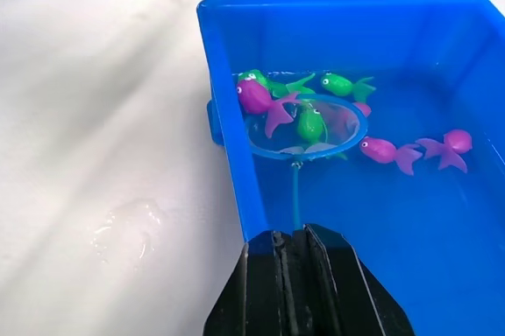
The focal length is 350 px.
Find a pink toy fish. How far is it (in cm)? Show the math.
Location: (458, 140)
Edge pixels: (421, 145), (466, 151)
Size in the image = √((466 - 421)² + (151 - 145)²) = 45 px
True size ≈ 3.0 cm
Depth = focal length · true size / size in the image = 350 · 3.0 / 45 = 23.3 cm
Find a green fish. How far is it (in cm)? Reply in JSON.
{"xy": [335, 83], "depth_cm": 23.9}
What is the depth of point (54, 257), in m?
0.183
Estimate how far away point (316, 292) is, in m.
0.068
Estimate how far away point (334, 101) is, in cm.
20.8
